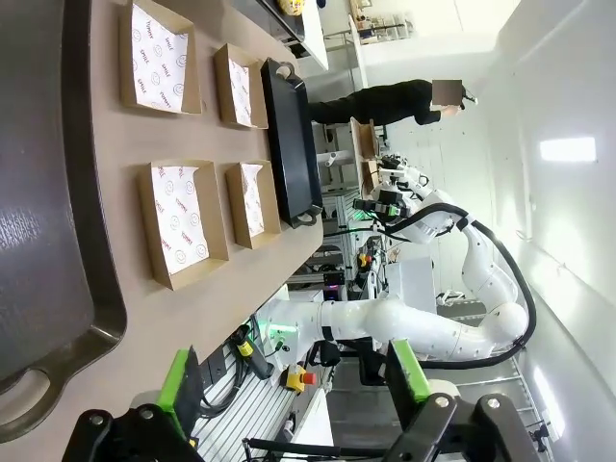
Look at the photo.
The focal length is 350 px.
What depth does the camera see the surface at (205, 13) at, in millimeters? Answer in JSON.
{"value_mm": 521}
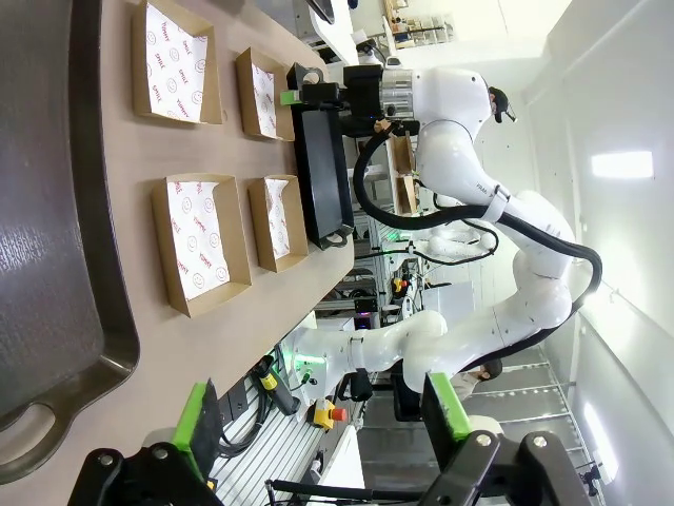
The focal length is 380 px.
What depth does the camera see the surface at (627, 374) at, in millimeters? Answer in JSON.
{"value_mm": 2555}
